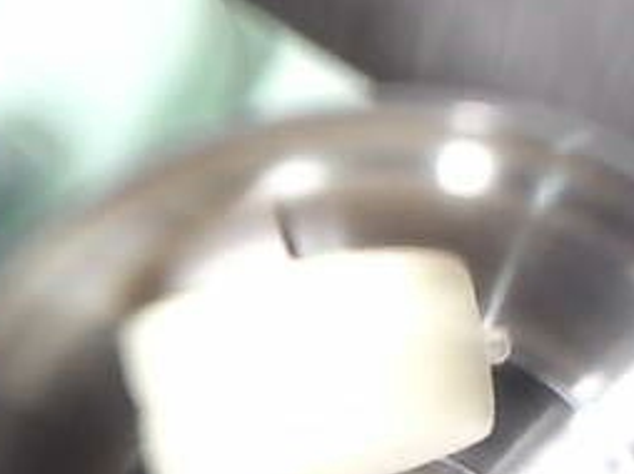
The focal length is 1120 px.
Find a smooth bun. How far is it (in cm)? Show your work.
Location: (310, 375)
Edge pixels: (140, 412), (486, 334)
Size in pixels = √((486 − 140)² + (412 − 334)²) = 355 px
Physical size ≈ 5.6 cm
Depth = focal length × physical size / size in pixels = 1120 × 5.6 / 355 = 17.7 cm
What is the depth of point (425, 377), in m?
0.170
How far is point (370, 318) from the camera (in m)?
0.168
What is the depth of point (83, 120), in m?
0.219
